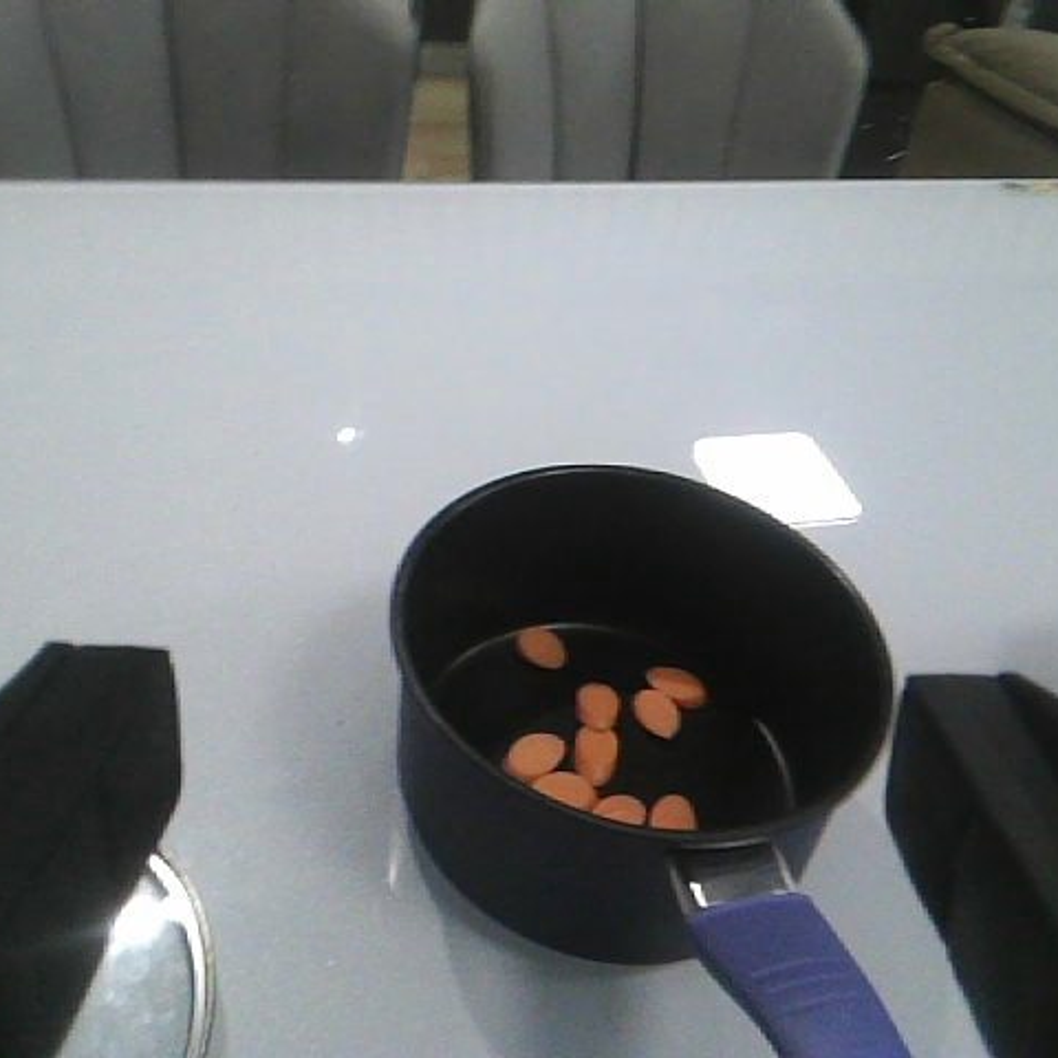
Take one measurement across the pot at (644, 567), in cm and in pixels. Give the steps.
True span ≈ 17.4 cm
Opposite edges: (634, 468), (652, 961)
Span in pixels = sqrt((652 - 634)^2 + (961 - 468)^2) = 493 px
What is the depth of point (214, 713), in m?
0.415
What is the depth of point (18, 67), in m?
1.058
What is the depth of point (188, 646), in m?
0.439
